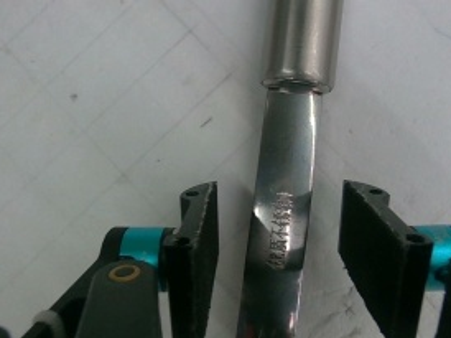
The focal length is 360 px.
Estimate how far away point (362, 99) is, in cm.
11.3
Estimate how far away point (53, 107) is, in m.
0.12
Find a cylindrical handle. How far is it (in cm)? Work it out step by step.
Location: (305, 20)
Opposite edges: (267, 39), (336, 47)
Apparent size = sqrt((336 - 267)^2 + (47 - 39)^2) = 69 px
Actual size: about 2.0 cm
Distance from the camera = focal length * actual size / apparent size = 360 * 2.0 / 69 = 10.4 cm
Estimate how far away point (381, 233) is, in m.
0.07
